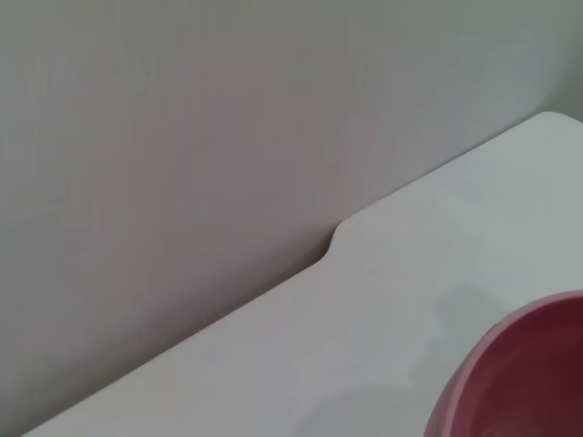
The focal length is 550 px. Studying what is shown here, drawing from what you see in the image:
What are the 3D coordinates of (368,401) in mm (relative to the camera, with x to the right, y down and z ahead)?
(52, 113, 351)

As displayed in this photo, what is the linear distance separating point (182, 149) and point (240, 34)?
70 millimetres

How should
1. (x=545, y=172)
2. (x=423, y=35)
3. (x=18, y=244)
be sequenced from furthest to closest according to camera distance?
(x=545, y=172) → (x=423, y=35) → (x=18, y=244)

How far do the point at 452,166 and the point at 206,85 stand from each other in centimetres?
33.9

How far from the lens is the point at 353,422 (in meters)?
0.338

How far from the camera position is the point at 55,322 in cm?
32.3

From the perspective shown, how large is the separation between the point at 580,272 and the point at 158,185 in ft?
1.148

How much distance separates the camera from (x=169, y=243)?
0.350m

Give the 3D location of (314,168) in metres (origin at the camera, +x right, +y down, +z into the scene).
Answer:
(0.022, -0.039, 0.410)

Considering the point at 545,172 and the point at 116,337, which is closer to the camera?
the point at 116,337

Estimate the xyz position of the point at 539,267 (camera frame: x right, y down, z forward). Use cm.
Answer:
(20.8, 3.8, 45.9)

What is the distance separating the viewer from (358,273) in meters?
0.437

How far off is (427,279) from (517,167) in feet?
0.681

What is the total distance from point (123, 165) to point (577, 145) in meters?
0.520

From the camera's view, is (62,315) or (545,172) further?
(545,172)

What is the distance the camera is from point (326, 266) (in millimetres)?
442

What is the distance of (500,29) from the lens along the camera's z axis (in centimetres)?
48.1

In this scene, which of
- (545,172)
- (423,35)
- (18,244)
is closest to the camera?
(18,244)

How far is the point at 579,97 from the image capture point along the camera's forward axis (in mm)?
721

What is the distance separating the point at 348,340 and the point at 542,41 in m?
0.371

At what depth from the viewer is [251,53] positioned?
1.006 ft

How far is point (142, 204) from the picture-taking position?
1.036 feet

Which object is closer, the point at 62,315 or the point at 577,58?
the point at 62,315
